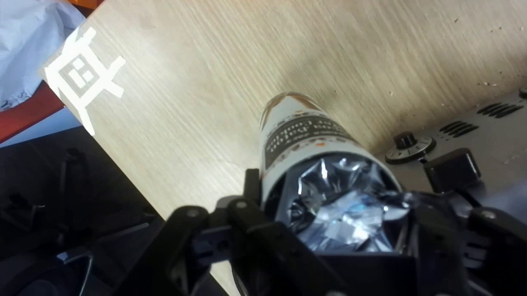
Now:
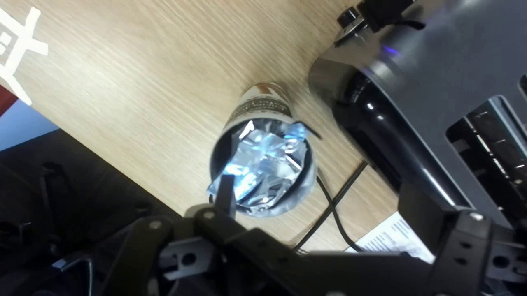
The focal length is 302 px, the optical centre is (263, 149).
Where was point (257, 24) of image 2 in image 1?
hidden
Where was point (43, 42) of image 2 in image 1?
[120, 86]
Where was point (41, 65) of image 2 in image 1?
[112, 105]
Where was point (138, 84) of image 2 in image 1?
[194, 140]
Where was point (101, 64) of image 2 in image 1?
[166, 116]
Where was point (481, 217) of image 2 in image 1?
on the gripper
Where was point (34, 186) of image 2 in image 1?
[54, 168]
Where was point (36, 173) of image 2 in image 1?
[59, 156]
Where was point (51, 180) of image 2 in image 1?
[71, 166]
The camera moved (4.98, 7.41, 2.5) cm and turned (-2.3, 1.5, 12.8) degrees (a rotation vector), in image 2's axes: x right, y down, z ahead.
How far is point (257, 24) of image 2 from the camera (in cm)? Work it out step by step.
In image 1: hidden, so can't triangulate
Depth by eye ≈ 34.7 cm
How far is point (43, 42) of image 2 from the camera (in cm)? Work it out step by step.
In image 1: (120, 86)
Lens distortion: small
Without the rotation = (120, 86) rotated by (2.3, -1.5, -12.8) degrees = (97, 107)
Shift in y = 107 − 42 = 65 px
Pixels from centre = 107 − 149 = -42 px
Depth = (focal length × move down − pixels from centre × move ahead) ÷ shift = (302 × 7.41 − (-42) × 2.5) ÷ 65 = (2237.82 − (-105)) ÷ 65 = 2342.82 ÷ 65 = 36.0 cm
